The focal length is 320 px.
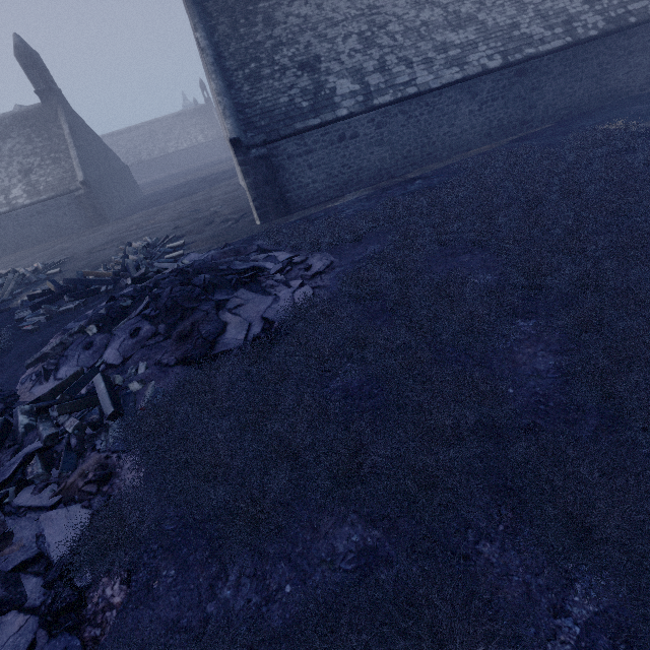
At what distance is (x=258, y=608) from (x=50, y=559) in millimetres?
2647

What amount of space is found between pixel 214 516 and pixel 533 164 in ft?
40.8

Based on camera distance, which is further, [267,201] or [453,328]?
[267,201]

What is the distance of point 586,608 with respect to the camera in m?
2.43

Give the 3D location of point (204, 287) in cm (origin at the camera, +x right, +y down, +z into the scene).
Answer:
(-283, -87, 763)

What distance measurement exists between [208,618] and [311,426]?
79.7 inches

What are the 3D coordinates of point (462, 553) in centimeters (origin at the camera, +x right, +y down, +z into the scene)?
(123, 203, 289)

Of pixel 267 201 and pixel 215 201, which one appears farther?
pixel 215 201

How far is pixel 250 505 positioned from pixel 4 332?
1136 cm

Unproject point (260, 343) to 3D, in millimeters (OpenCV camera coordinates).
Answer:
(-1177, 343, 5934)

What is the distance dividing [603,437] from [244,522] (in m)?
3.65

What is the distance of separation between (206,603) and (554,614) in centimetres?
295

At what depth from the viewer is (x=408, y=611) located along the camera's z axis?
98.3 inches

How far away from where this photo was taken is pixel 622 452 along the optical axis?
9.84 feet

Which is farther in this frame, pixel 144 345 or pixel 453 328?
pixel 144 345

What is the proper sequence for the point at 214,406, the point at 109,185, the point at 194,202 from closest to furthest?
the point at 214,406 → the point at 194,202 → the point at 109,185

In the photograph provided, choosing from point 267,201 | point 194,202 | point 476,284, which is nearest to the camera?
point 476,284

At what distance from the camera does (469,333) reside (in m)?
4.77

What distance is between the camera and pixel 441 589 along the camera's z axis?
103 inches

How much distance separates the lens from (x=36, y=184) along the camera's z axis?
970 inches

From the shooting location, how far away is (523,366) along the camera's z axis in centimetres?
438

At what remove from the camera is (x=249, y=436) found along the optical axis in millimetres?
4242

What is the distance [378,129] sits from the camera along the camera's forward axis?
13500 millimetres
